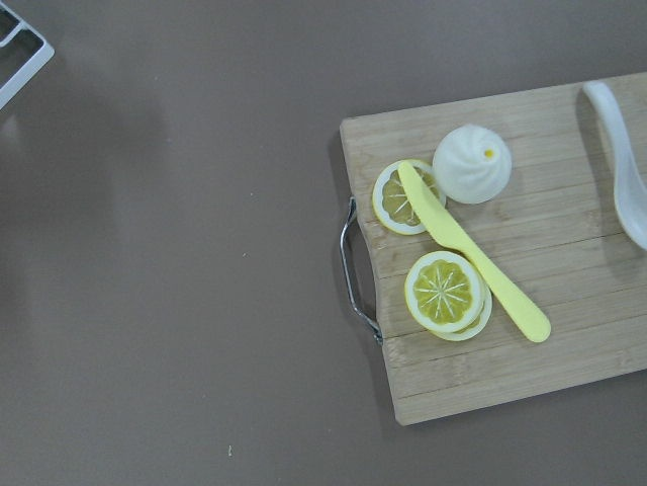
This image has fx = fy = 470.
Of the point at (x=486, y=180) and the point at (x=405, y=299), the point at (x=405, y=299) is lower.
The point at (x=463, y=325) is 1.2 inches above the tabletop.
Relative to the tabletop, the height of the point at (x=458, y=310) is 1.2 inches.
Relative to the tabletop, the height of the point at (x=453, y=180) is 1.6 inches.
